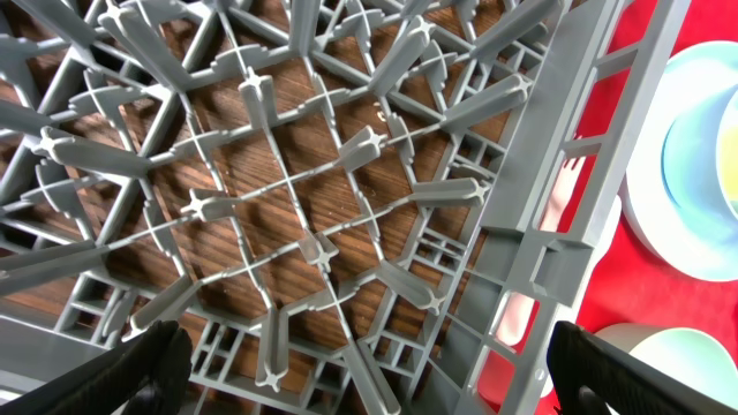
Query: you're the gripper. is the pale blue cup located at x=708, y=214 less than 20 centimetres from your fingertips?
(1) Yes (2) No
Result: 2
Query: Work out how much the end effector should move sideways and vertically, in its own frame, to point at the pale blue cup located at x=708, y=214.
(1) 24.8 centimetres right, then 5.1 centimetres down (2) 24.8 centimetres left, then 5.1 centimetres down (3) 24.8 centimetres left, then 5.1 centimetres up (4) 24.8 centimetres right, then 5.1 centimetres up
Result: 1
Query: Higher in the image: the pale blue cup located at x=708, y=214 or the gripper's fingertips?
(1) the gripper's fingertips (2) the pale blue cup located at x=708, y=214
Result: 2
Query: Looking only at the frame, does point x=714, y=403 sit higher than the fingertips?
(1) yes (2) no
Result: 2
